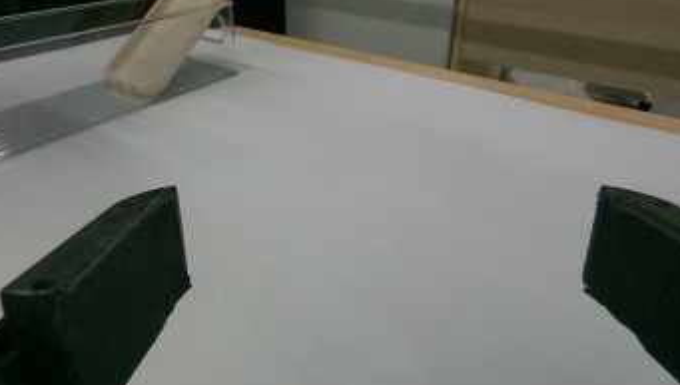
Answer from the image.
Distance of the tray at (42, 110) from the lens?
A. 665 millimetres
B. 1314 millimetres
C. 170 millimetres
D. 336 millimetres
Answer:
D
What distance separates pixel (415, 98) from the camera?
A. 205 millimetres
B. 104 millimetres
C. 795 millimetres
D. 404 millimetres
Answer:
D
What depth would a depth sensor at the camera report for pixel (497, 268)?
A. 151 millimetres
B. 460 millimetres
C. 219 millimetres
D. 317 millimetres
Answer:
C
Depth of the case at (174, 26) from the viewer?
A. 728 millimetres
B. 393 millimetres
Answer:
B
